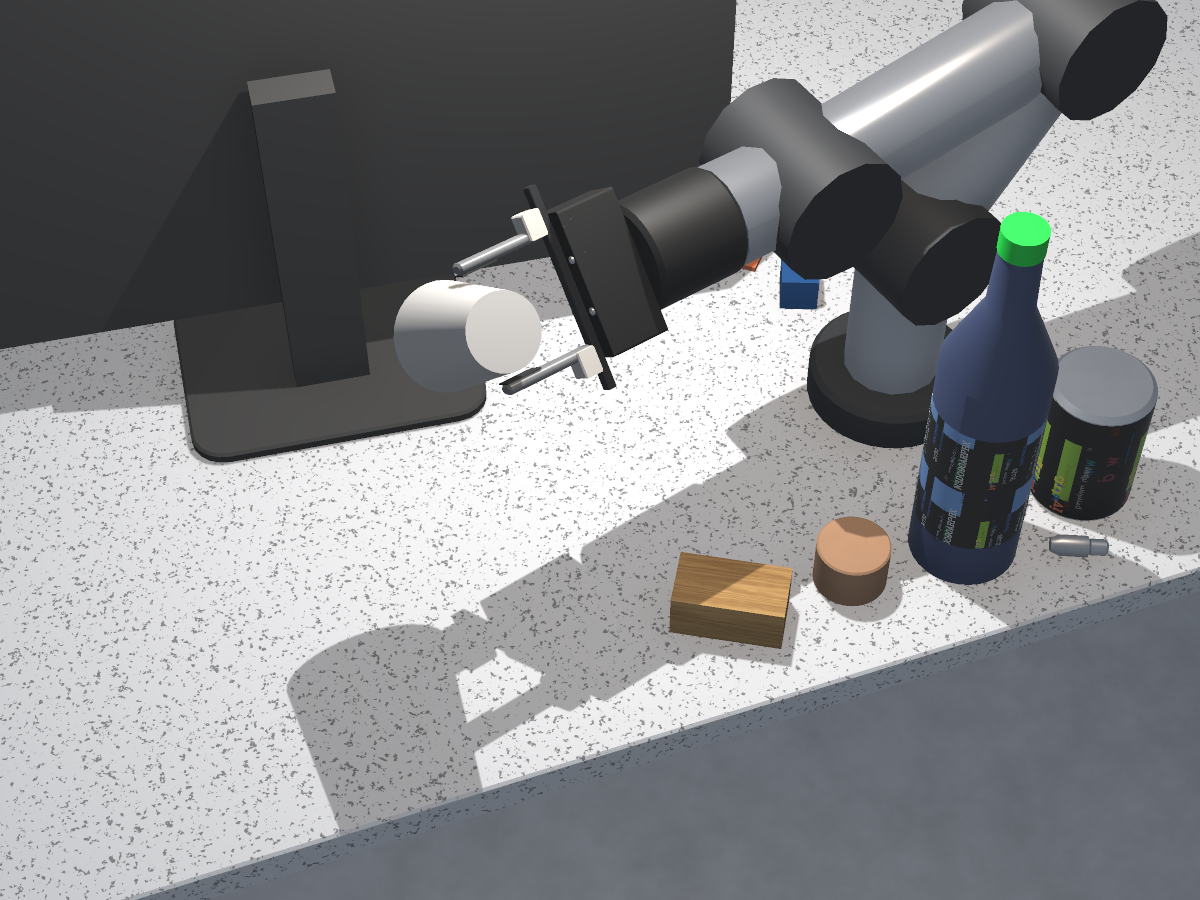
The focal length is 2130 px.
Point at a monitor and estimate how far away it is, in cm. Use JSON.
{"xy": [317, 177], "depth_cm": 143.9}
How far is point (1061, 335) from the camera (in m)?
1.633
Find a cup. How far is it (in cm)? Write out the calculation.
Pixel: (464, 334)
Edge pixels: (468, 283), (468, 387)
Size in the image = 387 - 283 = 104 px
Actual size: about 6.3 cm
Depth = focal length * actual size / size in the image = 2130 * 6.3 / 104 = 129.0 cm
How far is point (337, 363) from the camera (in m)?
1.576
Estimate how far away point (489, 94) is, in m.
1.455
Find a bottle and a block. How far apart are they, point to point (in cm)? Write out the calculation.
Bottle: at (987, 419), depth: about 134.7 cm
Block: at (730, 600), depth: about 142.2 cm
Offset across the image: about 19.9 cm
Depth offset = 142.2 - 134.7 = 7.5 cm
Straight-line distance = sqrt(offset across the image^2 + depth offset^2) = sqrt(19.9^2 + 7.5^2) = 21.3 cm
